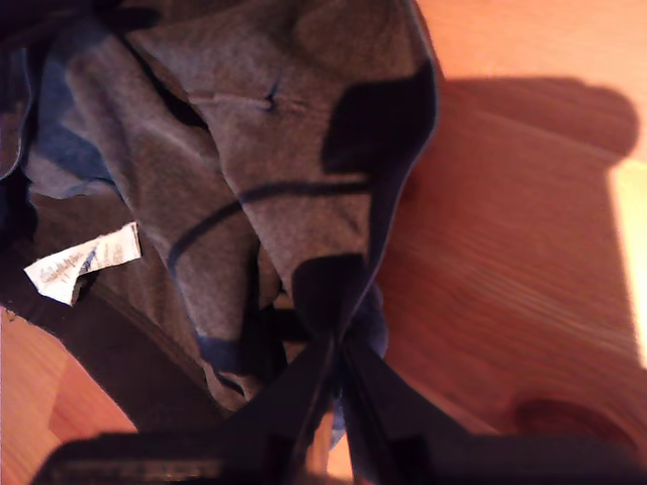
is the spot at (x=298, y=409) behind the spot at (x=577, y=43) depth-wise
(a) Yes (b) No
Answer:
(b)
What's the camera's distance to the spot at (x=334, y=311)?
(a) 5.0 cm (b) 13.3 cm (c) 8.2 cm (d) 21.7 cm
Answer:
(b)
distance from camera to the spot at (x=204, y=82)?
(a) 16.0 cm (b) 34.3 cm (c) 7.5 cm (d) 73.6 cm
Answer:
(a)
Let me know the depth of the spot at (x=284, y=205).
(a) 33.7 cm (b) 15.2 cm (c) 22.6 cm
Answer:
(b)
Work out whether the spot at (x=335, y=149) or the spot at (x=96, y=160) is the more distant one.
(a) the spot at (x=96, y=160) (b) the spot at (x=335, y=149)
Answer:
(a)
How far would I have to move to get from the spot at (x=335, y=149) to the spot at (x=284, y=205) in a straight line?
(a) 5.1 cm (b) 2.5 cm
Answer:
(b)
